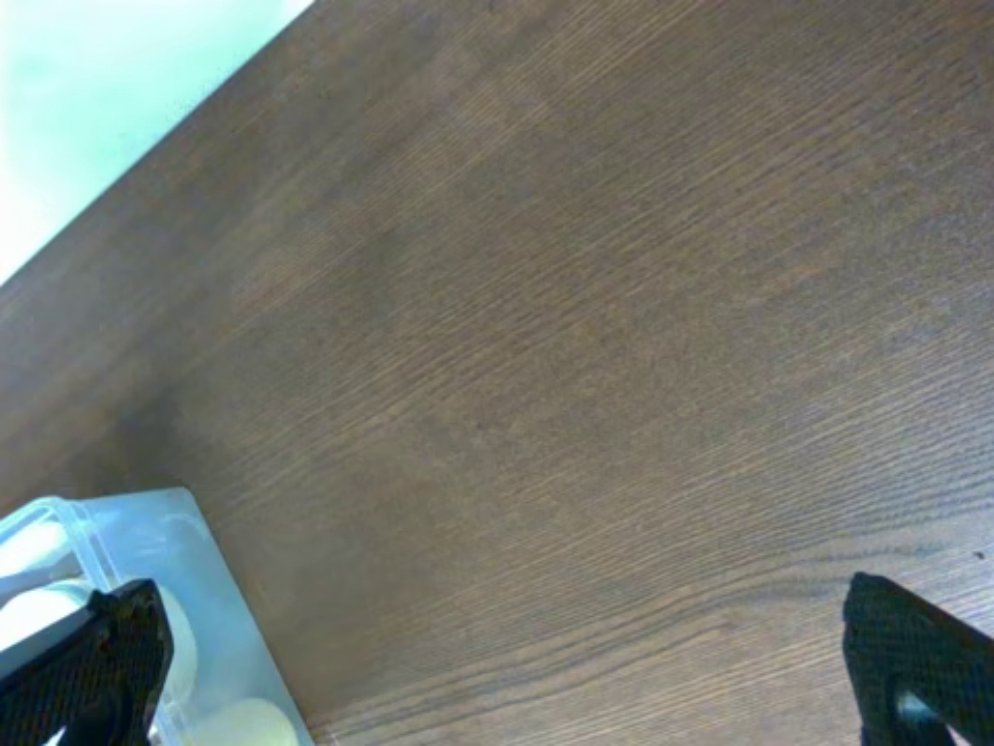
Are the gripper fingertips closer than 800 millimetres to the container at column 121, row 552?
yes

